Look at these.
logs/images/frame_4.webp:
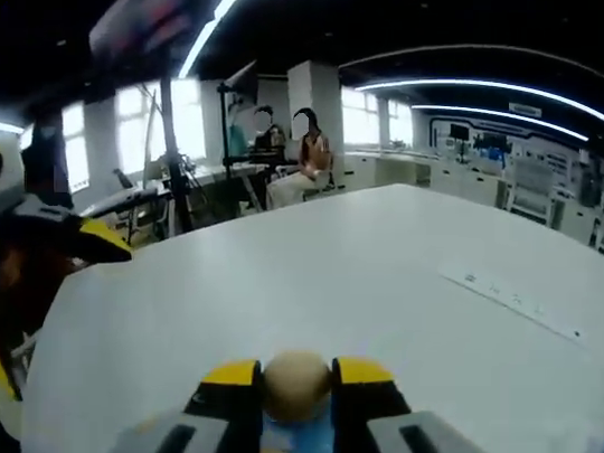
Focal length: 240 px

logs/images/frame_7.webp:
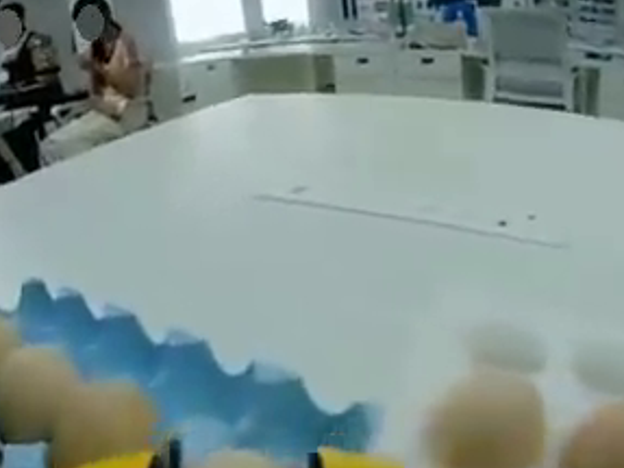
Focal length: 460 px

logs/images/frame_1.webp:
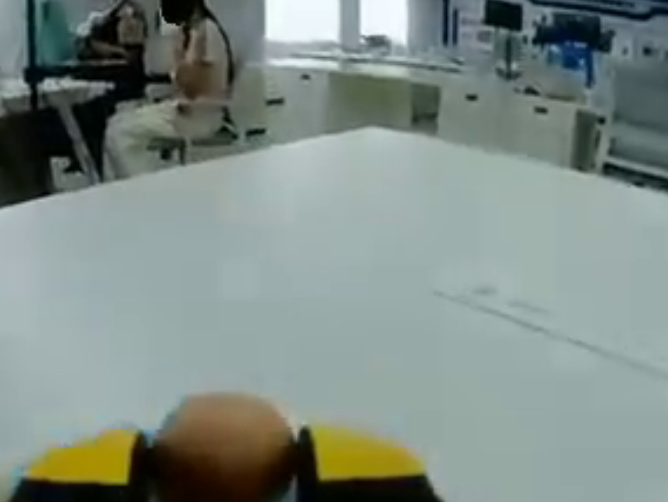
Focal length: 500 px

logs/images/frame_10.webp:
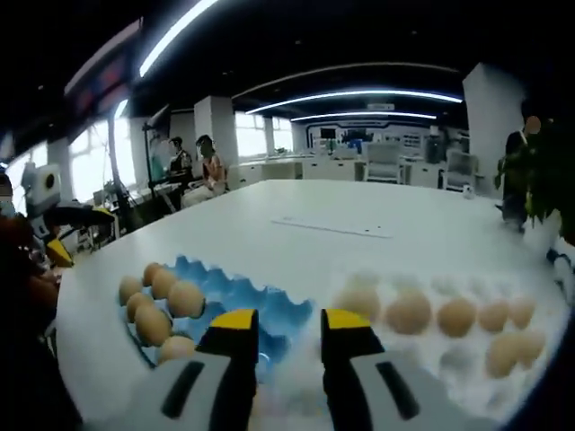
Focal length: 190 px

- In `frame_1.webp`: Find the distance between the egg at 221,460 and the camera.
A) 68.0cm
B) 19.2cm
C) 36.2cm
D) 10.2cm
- D) 10.2cm
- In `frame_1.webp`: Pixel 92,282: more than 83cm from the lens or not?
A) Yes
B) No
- B) No
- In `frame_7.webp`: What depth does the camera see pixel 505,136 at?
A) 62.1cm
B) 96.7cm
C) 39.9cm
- A) 62.1cm
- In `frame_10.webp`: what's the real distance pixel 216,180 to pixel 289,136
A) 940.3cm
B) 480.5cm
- B) 480.5cm
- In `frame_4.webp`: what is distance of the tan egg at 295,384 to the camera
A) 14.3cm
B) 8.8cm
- B) 8.8cm
